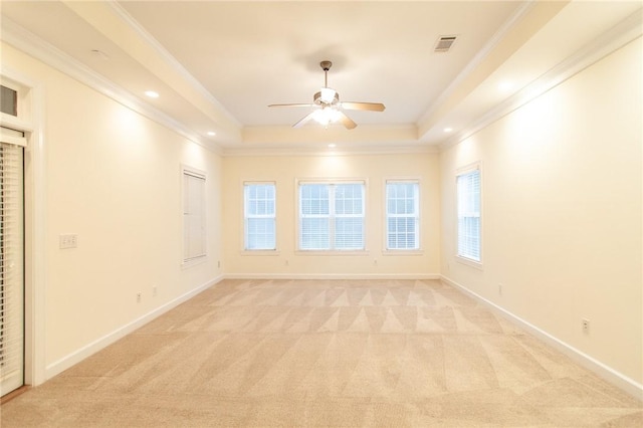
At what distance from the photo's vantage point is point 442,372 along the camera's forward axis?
9.04ft

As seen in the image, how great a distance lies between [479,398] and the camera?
2357mm

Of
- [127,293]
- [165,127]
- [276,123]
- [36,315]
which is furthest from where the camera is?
[276,123]

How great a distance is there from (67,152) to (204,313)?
2.56 metres

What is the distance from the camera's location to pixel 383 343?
3.40 m

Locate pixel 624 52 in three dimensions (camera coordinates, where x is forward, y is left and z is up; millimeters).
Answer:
(2432, -2267, 1207)

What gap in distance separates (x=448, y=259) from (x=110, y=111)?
5.81m

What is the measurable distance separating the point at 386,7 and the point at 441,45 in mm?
899

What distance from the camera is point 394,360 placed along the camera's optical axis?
300 centimetres

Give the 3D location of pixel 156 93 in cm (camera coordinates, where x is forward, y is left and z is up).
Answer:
(370, 188, 137)

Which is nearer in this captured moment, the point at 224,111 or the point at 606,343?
the point at 606,343

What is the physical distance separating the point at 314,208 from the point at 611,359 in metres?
5.19

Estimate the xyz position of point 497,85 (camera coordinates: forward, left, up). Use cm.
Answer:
(353, -192, 139)

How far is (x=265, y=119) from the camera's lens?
5.84m

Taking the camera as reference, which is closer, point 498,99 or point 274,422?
point 274,422

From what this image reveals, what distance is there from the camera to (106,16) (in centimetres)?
254

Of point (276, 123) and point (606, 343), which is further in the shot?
point (276, 123)

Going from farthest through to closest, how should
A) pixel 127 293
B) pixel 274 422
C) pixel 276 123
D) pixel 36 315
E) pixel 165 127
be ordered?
pixel 276 123
pixel 165 127
pixel 127 293
pixel 36 315
pixel 274 422

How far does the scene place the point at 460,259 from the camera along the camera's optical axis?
222 inches

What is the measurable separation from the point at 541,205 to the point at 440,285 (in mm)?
3022

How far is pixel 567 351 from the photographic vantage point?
3.01 m

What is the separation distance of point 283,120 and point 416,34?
3.23m

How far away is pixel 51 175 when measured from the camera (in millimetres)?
2742
